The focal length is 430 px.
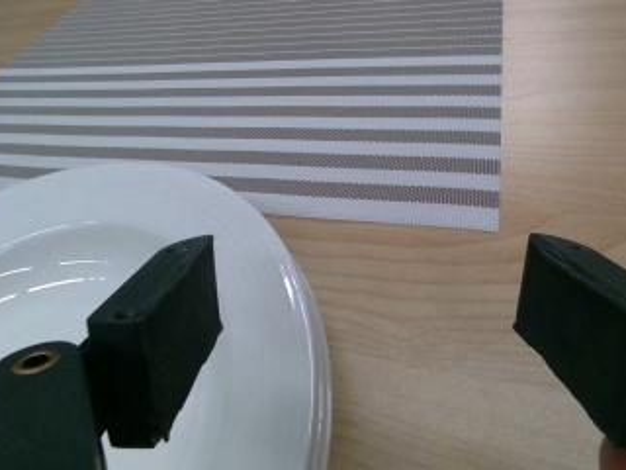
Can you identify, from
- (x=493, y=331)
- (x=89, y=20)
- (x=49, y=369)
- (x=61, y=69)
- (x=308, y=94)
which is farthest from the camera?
(x=89, y=20)

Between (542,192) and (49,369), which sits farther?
(542,192)

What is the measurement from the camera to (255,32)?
0.37 meters

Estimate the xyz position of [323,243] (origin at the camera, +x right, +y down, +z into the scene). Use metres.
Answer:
(0.006, 0.004, 0.213)

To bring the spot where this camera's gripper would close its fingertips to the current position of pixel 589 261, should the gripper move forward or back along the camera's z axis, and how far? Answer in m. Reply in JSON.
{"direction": "back", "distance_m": 0.034}

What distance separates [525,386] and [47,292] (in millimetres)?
201

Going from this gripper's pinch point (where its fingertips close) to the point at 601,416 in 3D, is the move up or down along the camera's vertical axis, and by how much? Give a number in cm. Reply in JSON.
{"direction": "down", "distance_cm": 2.5}

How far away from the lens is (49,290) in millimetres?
192

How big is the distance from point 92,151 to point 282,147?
0.14 m

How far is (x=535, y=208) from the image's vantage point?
0.20 meters

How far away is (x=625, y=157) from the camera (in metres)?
0.21

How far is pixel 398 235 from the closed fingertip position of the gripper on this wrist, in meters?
0.10

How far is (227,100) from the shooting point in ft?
1.01

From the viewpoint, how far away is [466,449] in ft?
0.48

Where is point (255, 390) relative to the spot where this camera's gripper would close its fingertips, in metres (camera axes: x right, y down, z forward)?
(-0.032, 0.041, 0.019)

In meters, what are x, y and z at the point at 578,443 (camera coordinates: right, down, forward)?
(0.090, 0.071, 0.139)

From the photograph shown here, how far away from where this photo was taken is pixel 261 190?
245 mm

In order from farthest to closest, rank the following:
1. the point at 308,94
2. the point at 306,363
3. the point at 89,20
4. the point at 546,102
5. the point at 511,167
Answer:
the point at 89,20
the point at 308,94
the point at 546,102
the point at 511,167
the point at 306,363

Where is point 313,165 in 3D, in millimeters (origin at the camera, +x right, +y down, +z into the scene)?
(1, -41, 249)

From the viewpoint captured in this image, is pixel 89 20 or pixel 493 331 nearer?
pixel 493 331

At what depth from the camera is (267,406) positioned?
127 mm

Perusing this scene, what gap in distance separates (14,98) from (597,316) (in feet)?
1.49

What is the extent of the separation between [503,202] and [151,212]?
0.16 m

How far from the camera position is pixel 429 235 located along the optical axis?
20.3 cm

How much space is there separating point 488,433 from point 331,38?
29.9 cm

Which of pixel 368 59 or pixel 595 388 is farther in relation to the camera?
pixel 368 59

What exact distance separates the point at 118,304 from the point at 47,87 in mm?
392
